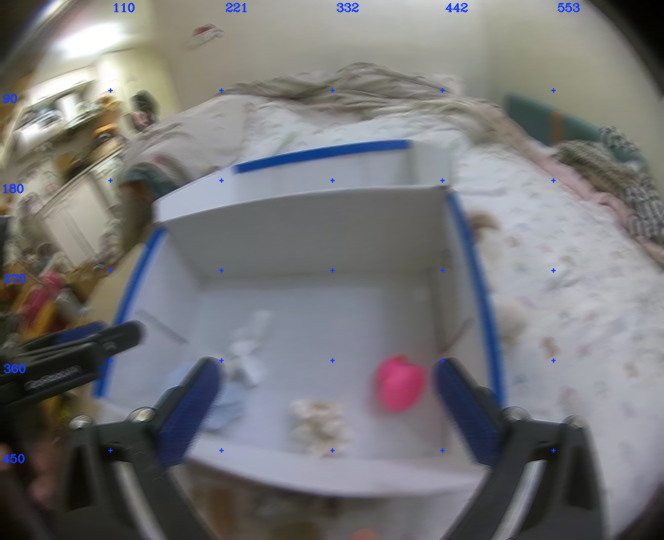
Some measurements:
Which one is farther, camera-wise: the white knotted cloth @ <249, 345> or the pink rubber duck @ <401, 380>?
white knotted cloth
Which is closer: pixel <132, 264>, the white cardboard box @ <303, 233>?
white cardboard box @ <303, 233>
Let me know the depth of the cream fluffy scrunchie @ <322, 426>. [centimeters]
19.9
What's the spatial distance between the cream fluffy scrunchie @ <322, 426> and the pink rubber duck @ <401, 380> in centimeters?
8.2
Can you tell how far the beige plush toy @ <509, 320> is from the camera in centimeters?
21.7
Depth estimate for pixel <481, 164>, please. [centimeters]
65.1
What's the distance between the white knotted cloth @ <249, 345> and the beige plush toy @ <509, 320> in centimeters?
28.4
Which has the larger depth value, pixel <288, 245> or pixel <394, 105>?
pixel <394, 105>
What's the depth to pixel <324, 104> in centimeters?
117.6
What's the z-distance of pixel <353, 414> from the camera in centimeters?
22.1
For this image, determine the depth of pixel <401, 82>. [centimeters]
102.8
